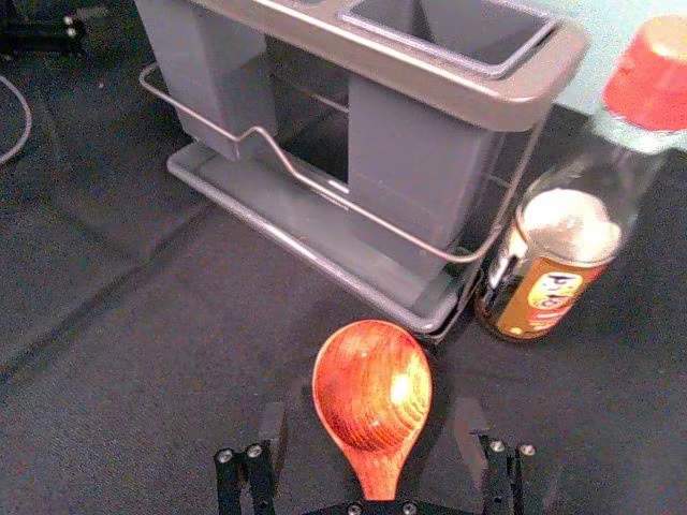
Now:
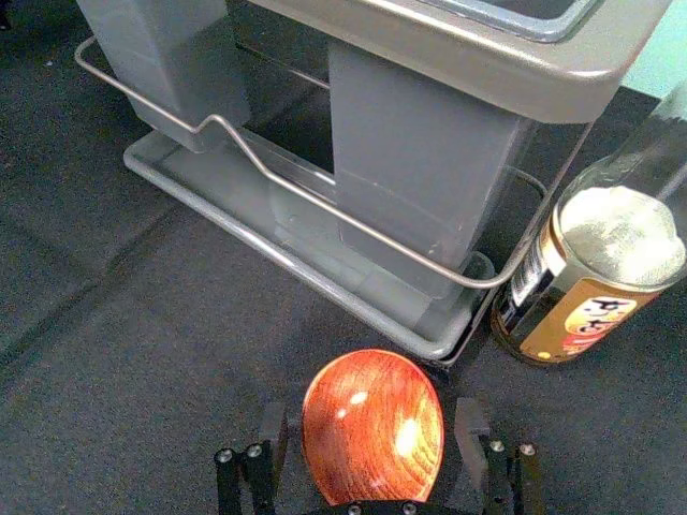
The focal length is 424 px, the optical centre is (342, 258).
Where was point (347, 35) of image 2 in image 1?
[364, 71]
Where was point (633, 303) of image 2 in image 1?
[579, 277]
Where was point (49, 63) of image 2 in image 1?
[101, 85]
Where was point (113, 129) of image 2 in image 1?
[155, 140]
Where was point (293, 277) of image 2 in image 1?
[309, 264]
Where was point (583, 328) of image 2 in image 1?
[543, 303]
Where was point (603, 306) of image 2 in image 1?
[556, 280]
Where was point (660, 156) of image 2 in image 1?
[589, 162]
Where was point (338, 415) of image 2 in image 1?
[344, 372]
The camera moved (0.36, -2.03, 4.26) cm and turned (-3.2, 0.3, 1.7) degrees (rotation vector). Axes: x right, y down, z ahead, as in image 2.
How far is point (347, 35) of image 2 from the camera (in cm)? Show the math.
Same point in image 1: (364, 71)
Lens distortion: small
With the camera's turn undone = (364, 71) rotated by (3.2, -0.3, -1.7) degrees = (356, 41)
Shift in x = 356 − 347 = 9 px, too small to triangulate
Estimated depth ≈ 10.0 cm
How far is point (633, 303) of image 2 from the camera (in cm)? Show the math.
Same point in image 1: (579, 277)
Lens distortion: small
With the camera's turn undone = (579, 277) rotated by (3.2, -0.3, -1.7) degrees = (576, 246)
Shift in x = 576 − 633 = -57 px
Pixels from centre = 576 − 342 = 234 px
Depth = (focal length × move right − pixels from centre × move ahead) / shift = (424 × 0.36 − 234 × 4.26) / (-57) = (152.64 − 996.84) / (-57) = -844.2 / (-57) = 14.8 cm
